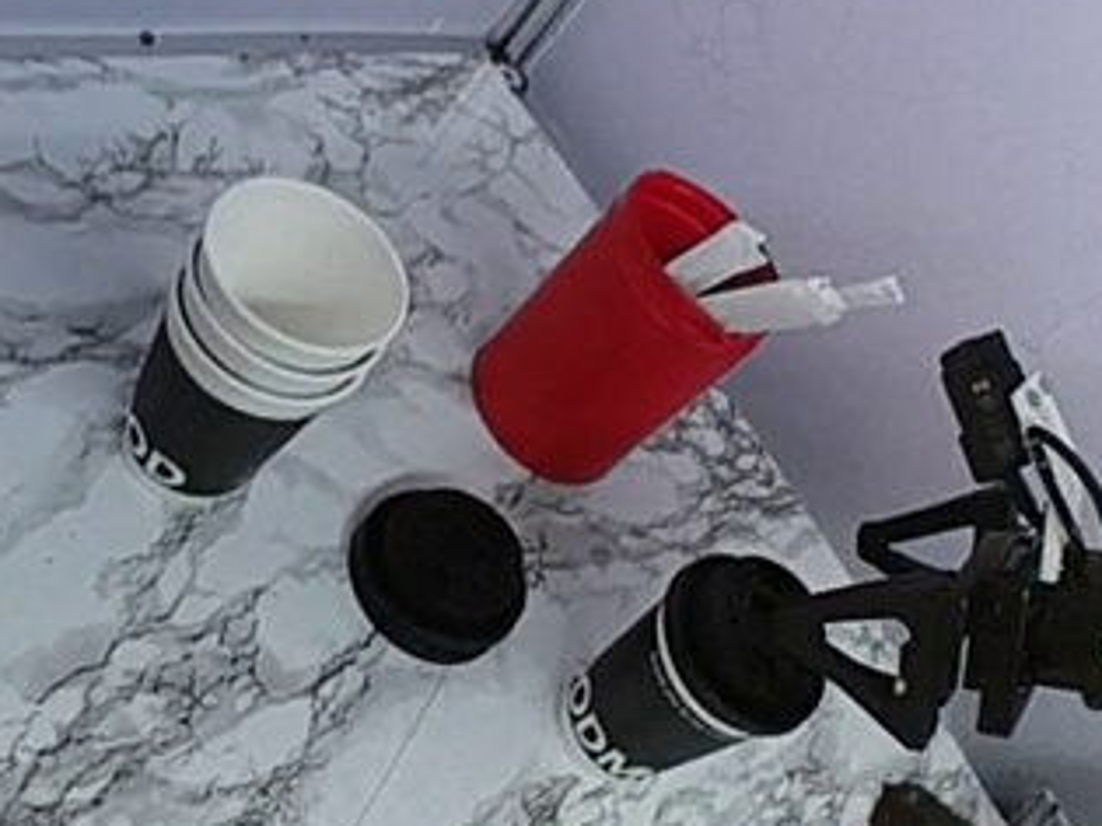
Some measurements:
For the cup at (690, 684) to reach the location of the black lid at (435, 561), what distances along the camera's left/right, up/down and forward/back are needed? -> Left by 0.105 m; up by 0.037 m; forward by 0.079 m.
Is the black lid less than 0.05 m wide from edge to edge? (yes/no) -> No.
